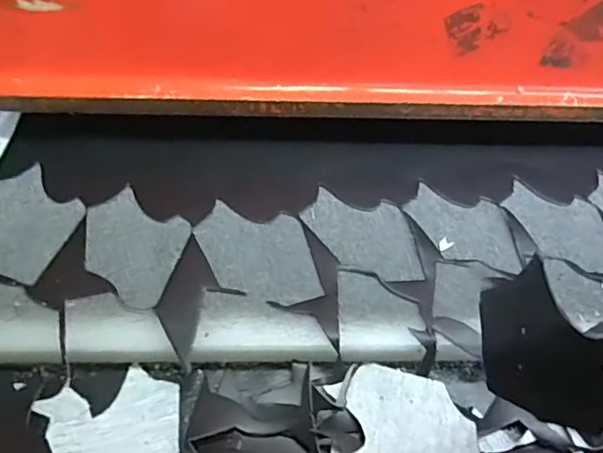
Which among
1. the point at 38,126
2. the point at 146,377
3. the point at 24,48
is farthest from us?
the point at 38,126

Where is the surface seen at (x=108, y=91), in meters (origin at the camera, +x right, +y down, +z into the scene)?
(-0.207, -0.145, 0.598)

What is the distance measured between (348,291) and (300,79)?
238 millimetres

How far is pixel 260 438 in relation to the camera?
471 mm

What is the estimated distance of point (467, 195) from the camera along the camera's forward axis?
627 millimetres

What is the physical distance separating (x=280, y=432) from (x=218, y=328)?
110 mm

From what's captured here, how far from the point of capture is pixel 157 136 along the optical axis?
2.230 feet

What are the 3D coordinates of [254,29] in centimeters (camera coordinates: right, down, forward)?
(-4.7, -19.8, 55.5)

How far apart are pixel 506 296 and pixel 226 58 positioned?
37.7 centimetres

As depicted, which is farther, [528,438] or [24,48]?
[24,48]

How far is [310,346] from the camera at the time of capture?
0.495 meters

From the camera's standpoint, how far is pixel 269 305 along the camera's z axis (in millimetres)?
521

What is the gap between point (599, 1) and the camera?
20.77 inches

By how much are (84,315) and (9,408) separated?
0.099 metres

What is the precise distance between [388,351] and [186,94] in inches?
13.70

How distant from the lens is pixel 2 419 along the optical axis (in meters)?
0.479

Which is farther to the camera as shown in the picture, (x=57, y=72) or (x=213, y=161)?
(x=213, y=161)

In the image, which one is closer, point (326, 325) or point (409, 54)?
point (326, 325)

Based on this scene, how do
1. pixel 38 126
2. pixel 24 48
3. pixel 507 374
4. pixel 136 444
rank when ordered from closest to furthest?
1. pixel 507 374
2. pixel 136 444
3. pixel 24 48
4. pixel 38 126

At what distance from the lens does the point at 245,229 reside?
576mm

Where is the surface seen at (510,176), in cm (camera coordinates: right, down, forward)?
(25.1, -6.0, 63.6)

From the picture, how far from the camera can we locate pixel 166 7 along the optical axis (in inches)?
21.12

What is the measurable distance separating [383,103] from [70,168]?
36.0 cm
